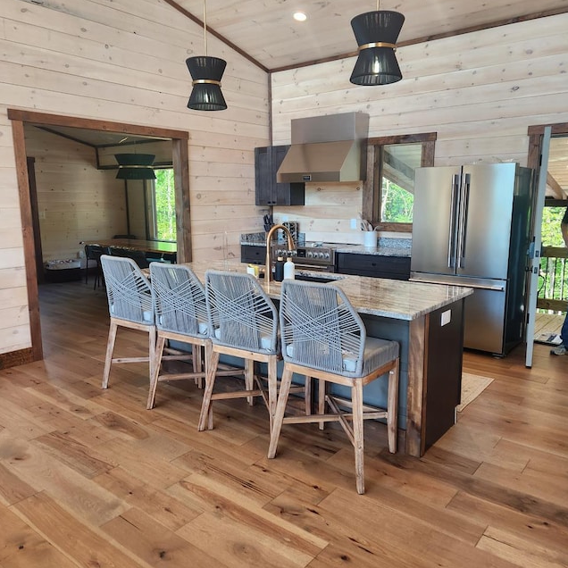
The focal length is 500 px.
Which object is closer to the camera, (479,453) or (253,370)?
(479,453)

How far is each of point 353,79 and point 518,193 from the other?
2.32 meters

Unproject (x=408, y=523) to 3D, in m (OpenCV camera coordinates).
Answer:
(0.55, 1.06, 2.22)

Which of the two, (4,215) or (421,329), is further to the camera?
(4,215)

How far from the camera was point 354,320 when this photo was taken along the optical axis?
2.35 metres

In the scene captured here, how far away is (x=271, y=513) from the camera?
7.53ft

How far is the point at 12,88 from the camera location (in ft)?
13.4

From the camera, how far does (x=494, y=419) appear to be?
3.25 metres

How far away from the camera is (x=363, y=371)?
2468mm

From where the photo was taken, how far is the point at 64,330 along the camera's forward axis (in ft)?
18.1

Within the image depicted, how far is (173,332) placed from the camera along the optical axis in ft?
10.9

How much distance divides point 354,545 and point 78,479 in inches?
57.1

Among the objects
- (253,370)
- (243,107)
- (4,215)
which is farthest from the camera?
(243,107)

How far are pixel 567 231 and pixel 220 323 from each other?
335cm

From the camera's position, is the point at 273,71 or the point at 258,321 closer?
the point at 258,321

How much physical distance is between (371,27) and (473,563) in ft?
7.93

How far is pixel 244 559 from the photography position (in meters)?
2.01

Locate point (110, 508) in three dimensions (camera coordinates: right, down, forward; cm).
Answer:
(-81, 105, 234)

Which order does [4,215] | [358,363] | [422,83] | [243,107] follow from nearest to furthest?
[358,363] → [4,215] → [422,83] → [243,107]

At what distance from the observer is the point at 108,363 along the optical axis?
12.5 ft

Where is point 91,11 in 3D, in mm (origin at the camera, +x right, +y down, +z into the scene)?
(-1750, -2480, 4534)

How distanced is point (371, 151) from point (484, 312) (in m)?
2.26

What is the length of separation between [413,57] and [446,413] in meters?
3.80
